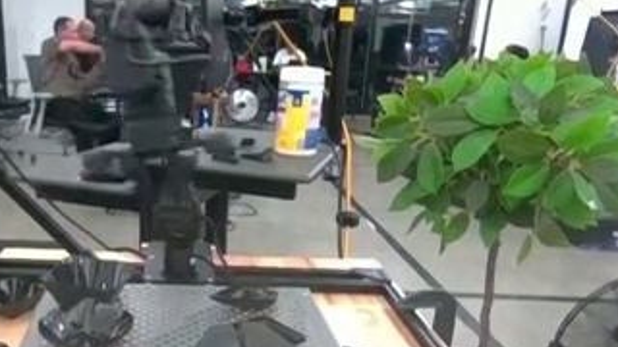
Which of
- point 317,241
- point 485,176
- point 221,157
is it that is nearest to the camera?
point 485,176

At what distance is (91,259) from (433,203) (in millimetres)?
384

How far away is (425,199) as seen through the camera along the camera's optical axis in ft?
1.999

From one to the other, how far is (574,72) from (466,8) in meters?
5.121

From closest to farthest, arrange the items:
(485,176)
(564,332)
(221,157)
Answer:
(485,176) < (221,157) < (564,332)

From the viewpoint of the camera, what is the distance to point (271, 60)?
175.7cm

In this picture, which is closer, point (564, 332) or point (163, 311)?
point (163, 311)

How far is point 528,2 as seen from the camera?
5.418 meters

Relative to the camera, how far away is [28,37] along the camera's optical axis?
529.0 centimetres

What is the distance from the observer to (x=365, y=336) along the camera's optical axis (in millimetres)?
961

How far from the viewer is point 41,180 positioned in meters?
1.474

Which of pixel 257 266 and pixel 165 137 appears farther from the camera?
pixel 257 266

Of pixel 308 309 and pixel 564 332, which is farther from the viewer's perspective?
pixel 564 332

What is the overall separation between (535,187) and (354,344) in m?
0.482

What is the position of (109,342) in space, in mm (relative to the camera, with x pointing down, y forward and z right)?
(162, 568, -191)

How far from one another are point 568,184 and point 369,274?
0.687 m

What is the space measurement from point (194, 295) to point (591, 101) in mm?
424

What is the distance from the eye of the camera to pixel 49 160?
170.5 centimetres

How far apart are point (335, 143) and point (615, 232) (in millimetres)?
3398

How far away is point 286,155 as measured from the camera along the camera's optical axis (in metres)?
1.574

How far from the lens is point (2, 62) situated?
524.8 cm

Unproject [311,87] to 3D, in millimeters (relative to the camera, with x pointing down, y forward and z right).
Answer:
(-202, 1565, -2)

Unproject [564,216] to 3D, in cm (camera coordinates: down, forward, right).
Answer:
(3.8, 55.6, 20.2)
